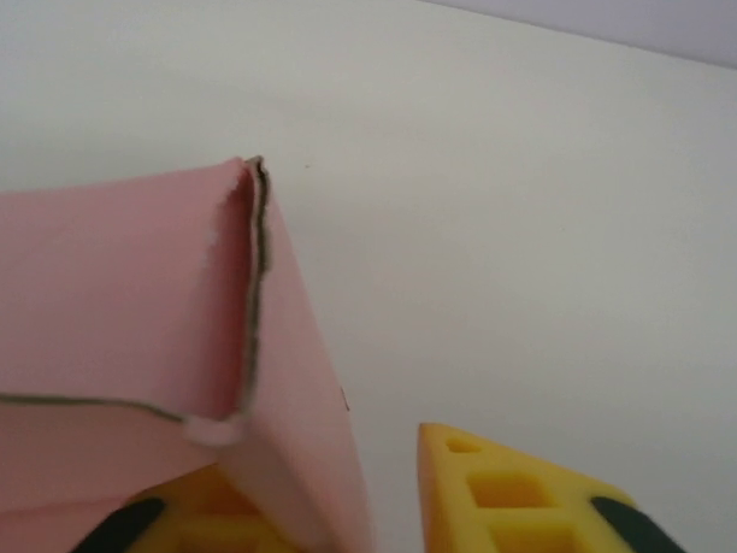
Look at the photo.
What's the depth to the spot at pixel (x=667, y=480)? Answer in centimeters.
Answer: 23.8 cm
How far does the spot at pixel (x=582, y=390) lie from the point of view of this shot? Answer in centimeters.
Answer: 25.7 cm
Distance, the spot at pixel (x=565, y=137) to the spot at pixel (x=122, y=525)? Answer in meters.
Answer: 0.370 m
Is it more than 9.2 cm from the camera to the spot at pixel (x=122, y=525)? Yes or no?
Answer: No
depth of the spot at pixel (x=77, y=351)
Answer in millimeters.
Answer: 237 mm
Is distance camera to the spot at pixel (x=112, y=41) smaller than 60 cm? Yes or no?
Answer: Yes
